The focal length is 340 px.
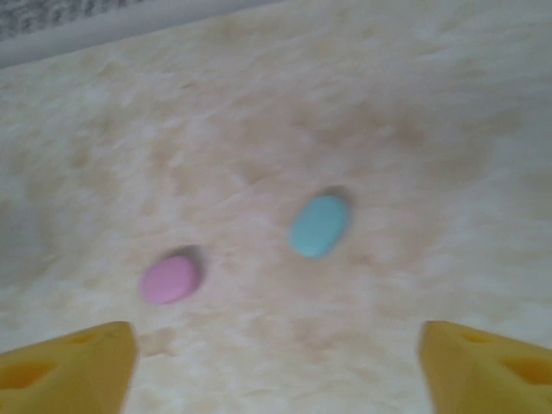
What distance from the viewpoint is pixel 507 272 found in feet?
0.88

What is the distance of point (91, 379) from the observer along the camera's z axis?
0.07 m

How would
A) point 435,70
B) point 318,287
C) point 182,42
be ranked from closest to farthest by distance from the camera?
point 318,287 < point 435,70 < point 182,42

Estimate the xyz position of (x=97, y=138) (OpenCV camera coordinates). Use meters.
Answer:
(-0.243, -0.098, 0.459)

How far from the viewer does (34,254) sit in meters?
0.42

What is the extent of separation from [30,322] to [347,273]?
0.37 meters

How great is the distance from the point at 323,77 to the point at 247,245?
20.8 cm

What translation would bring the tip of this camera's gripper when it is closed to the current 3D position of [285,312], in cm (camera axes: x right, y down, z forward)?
(0.8, 5.8, 21.7)

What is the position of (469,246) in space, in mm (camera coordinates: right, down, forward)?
(163, 30, 284)

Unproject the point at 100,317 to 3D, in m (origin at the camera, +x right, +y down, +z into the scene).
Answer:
(-0.191, 0.116, 0.365)

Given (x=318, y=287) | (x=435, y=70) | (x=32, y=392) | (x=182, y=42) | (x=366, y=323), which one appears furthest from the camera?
(x=182, y=42)

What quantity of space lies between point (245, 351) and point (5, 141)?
1.643 ft

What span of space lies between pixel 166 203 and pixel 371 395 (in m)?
0.28

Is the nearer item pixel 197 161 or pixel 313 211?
pixel 313 211

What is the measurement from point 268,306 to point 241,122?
21.2 centimetres

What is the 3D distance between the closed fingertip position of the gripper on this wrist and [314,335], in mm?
218

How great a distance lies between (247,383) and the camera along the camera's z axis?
29.9 cm

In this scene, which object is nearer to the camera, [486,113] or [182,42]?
[486,113]

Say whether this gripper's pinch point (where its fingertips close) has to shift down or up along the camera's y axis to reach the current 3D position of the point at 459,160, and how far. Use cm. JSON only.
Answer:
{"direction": "up", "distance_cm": 8.1}

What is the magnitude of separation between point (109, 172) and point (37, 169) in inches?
5.23

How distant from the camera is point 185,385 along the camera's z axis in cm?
31.5

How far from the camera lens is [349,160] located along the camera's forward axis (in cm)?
34.1

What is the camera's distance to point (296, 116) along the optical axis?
1.237ft

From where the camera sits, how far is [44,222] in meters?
0.44

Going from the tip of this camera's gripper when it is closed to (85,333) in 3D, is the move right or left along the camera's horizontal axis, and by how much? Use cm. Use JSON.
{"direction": "left", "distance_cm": 4.8}

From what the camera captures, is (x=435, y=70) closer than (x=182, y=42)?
Yes

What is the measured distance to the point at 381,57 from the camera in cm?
37.0
